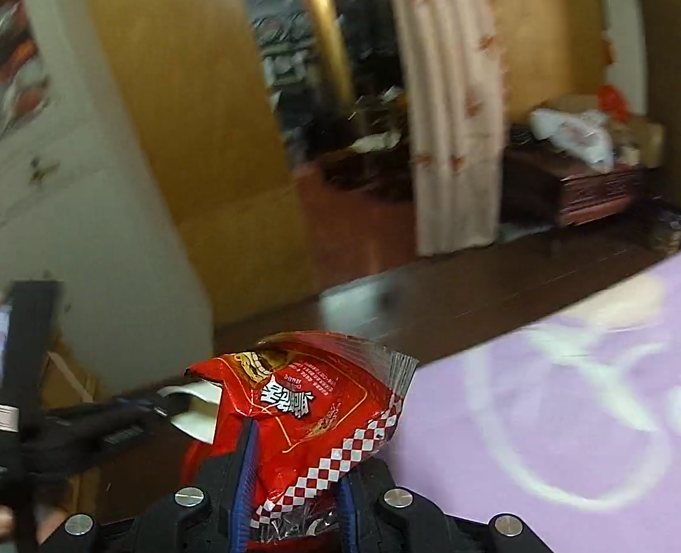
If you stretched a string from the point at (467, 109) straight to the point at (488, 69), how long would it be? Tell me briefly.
The distance separating the point at (467, 109) and the point at (488, 69) is roughly 24 cm.
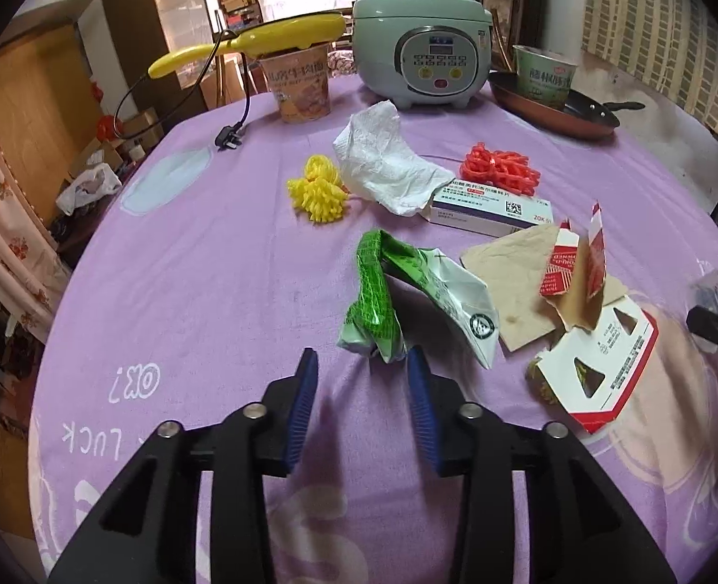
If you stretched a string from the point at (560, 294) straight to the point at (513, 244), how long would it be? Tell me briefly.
The distance separating the point at (560, 294) and the point at (513, 244) is roughly 6 cm.
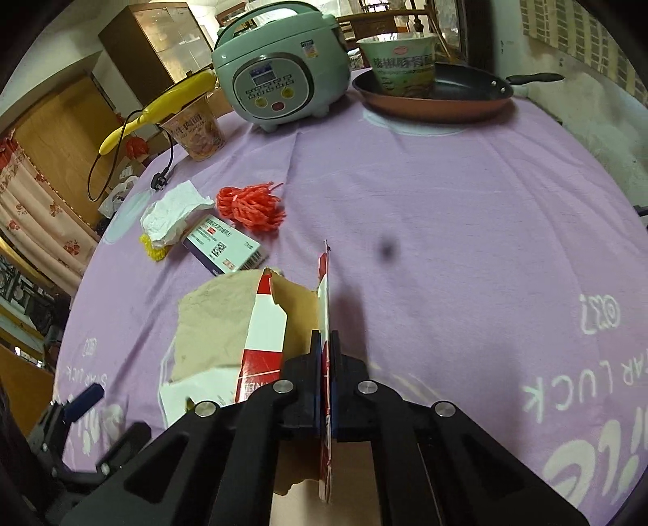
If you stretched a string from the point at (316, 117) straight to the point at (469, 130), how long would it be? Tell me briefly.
The distance separating the point at (316, 117) and the point at (469, 130) is roughly 23 cm.
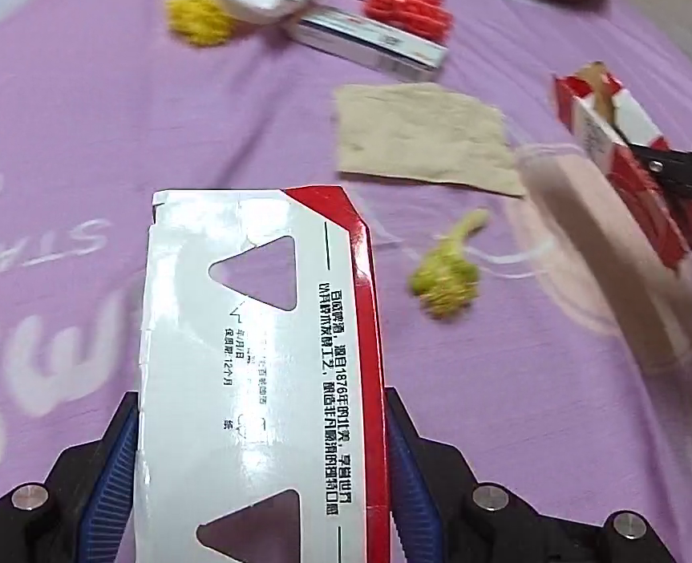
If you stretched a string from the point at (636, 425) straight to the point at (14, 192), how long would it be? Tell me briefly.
The distance separating the point at (636, 425) and the point at (14, 192) is roughly 35 cm.
